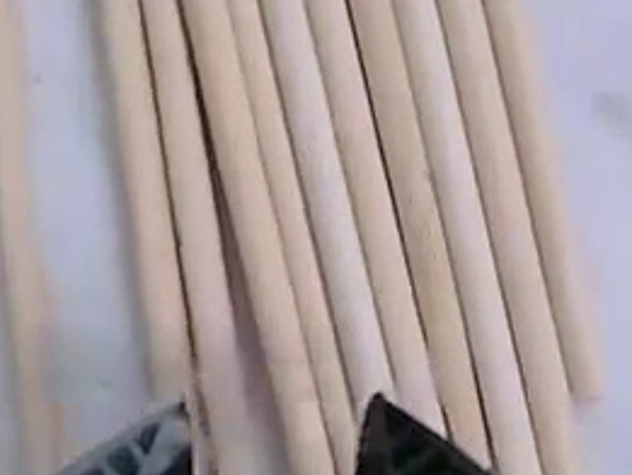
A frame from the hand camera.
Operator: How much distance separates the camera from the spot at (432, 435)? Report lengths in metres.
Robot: 0.125 m
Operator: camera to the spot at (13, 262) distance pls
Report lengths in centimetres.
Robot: 14.8 cm
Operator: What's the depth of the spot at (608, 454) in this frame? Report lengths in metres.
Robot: 0.151 m
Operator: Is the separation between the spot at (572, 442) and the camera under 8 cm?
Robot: no
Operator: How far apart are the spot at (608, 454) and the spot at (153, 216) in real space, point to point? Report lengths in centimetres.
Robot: 6.9 cm
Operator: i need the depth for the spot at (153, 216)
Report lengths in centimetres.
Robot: 14.7 cm
